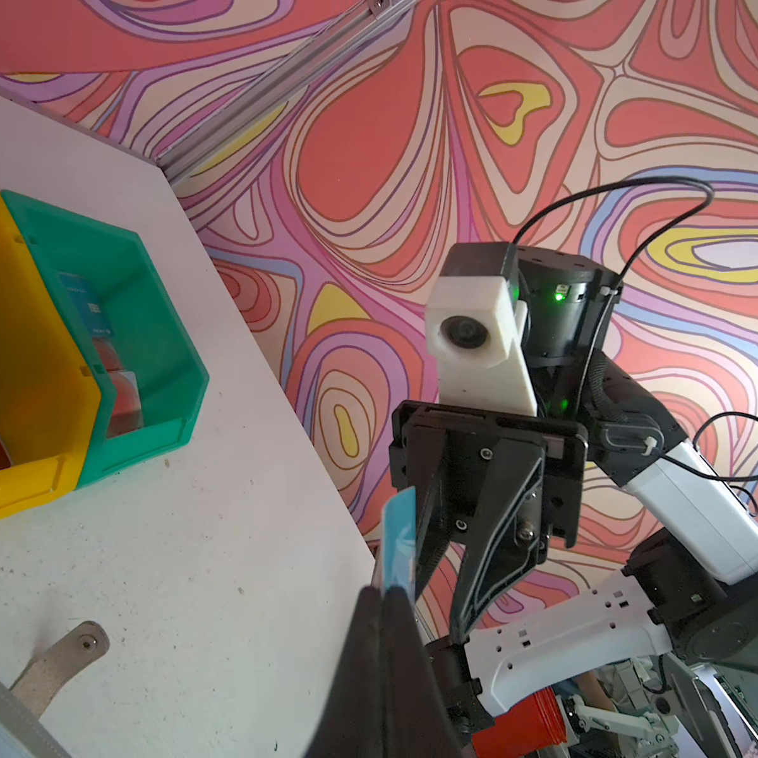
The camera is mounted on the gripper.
The fingertips would draw even with the yellow bin at pixel 44,367 after a forward move of 17.7 centimeters.
The sideways correction needed to align the end effector with the yellow bin at pixel 44,367 is 20.4 centimeters to the left.
